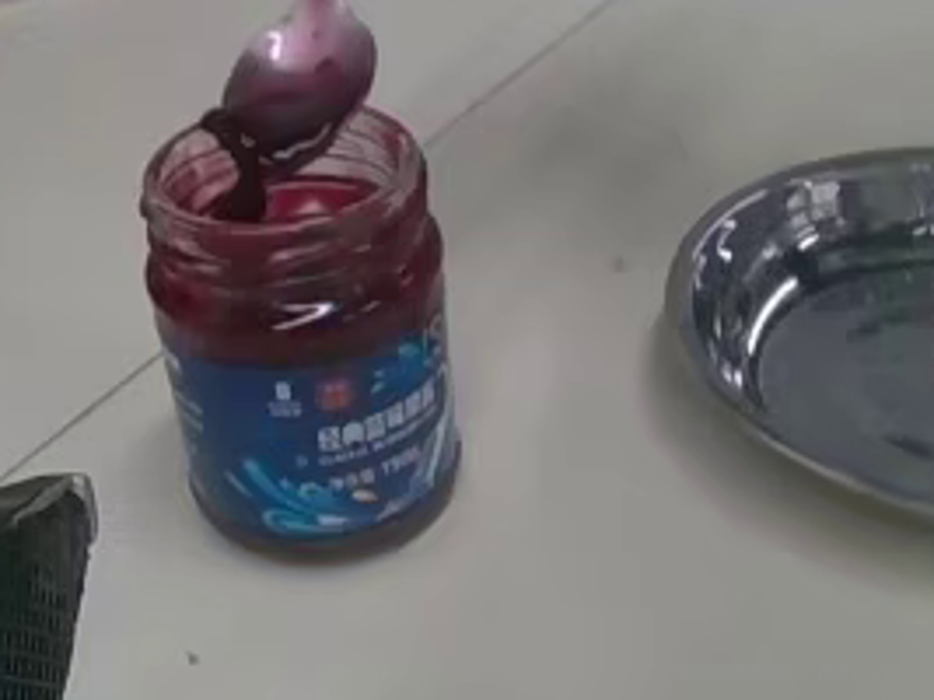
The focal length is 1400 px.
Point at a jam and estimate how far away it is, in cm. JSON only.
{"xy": [302, 316], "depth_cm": 24.5}
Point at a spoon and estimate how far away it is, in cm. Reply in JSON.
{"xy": [302, 78], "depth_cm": 25.5}
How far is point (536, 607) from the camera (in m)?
0.270
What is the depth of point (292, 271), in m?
0.240
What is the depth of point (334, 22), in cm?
25.5
